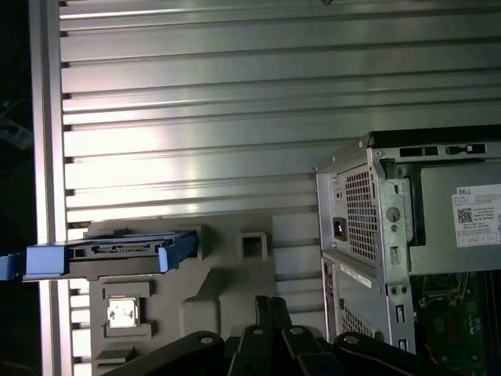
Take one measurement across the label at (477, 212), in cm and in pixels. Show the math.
Actual size ≈ 4.3 cm
Endpoints: (475, 185), (480, 245)
Apparent size = √((480 - 475)² + (245 - 185)²) = 60 px
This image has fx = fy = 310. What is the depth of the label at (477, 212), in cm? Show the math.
Depth = focal length · actual size / apparent size = 310 · 4.3 / 60 = 22.2 cm
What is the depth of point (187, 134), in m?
0.377
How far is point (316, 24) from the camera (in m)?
0.387
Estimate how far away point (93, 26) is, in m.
0.383
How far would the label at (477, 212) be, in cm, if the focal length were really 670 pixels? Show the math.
Depth = focal length · actual size / apparent size = 670 · 4.3 / 60 = 48.0 cm
